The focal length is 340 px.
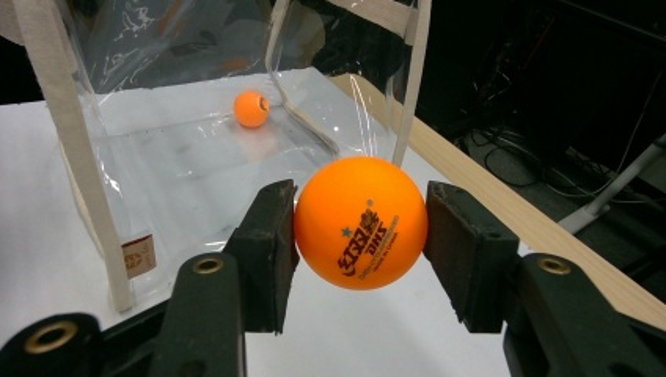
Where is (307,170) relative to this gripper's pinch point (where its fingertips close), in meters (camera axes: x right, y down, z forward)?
(-0.035, -0.028, 0.248)

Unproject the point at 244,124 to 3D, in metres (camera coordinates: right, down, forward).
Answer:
(-0.100, -0.073, 0.391)

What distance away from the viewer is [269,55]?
408 millimetres

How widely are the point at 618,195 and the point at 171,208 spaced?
1727mm

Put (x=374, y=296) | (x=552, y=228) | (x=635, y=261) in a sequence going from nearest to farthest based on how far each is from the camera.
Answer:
(x=374, y=296) → (x=552, y=228) → (x=635, y=261)

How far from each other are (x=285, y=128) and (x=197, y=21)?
144 millimetres

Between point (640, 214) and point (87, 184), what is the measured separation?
77.65 inches

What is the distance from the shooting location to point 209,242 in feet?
0.907

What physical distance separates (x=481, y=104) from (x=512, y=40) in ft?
1.035

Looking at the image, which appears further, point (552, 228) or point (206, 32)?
point (552, 228)

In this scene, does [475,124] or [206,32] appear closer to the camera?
[206,32]

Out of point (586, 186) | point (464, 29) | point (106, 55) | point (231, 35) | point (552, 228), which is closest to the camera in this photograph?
point (106, 55)

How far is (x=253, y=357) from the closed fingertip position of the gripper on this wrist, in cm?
16.0

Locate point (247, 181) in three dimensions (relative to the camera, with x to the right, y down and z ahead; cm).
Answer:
(-8.2, -0.7, 33.4)

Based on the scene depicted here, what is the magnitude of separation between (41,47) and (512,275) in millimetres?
167

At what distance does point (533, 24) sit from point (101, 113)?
71.95 inches

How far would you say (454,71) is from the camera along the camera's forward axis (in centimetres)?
148.1

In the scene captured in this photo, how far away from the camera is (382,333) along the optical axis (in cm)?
24.8

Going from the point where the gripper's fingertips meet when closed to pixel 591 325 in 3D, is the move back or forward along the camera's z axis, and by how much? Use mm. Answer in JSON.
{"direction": "back", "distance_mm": 60}

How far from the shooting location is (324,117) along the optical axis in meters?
0.436

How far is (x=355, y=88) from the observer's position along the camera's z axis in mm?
512

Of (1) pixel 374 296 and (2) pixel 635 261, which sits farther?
(2) pixel 635 261

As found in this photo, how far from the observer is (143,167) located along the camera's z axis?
324 mm

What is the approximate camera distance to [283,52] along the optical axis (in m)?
0.408

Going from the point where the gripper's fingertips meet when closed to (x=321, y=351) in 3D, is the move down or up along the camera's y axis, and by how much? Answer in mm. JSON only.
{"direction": "down", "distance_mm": 102}

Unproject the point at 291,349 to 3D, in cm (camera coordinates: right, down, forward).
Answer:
(-2.7, 10.8, 22.9)

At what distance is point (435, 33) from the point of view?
139.9cm
